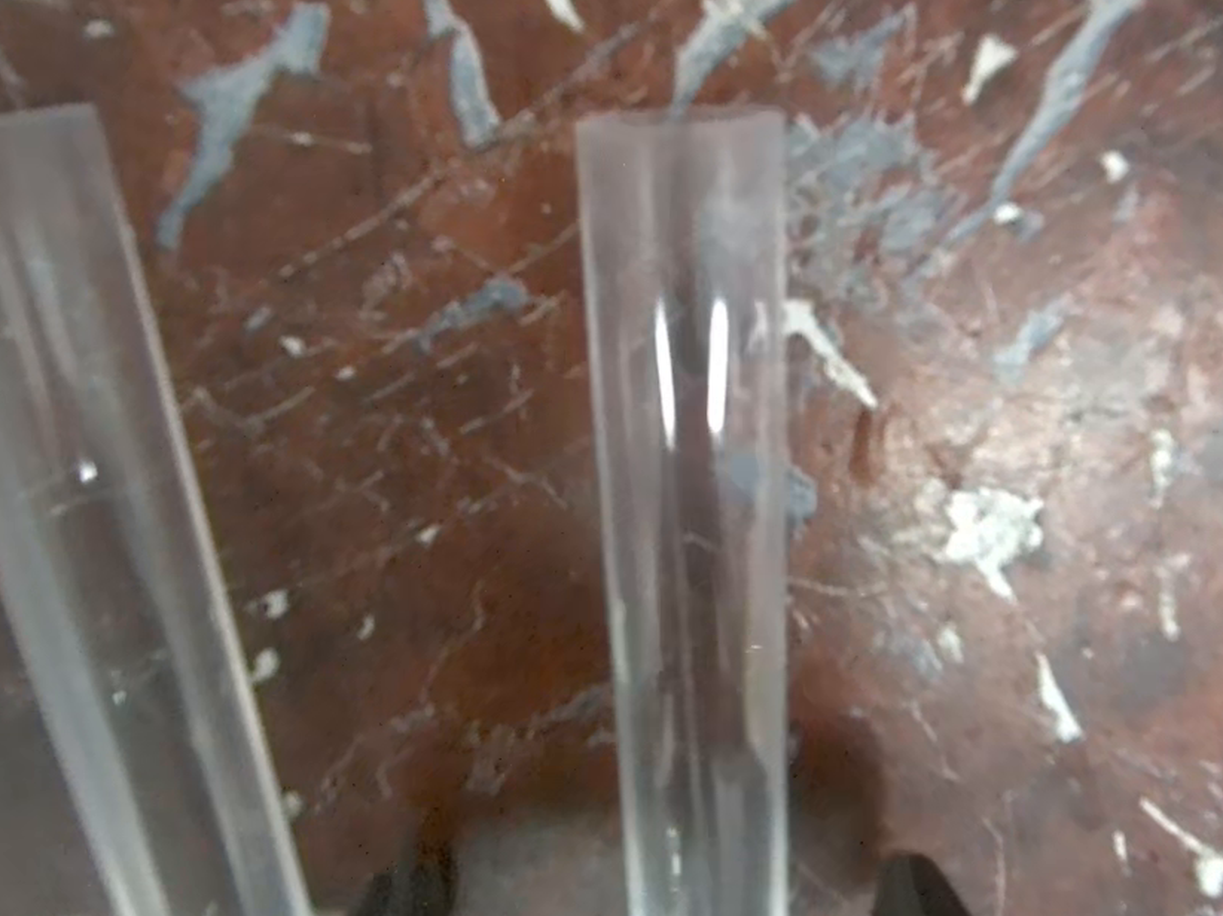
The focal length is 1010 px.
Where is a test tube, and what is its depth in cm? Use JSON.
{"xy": [683, 179], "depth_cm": 8.1}
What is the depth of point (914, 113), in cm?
8.1
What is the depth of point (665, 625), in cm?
9.2
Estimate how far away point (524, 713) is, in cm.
9.4
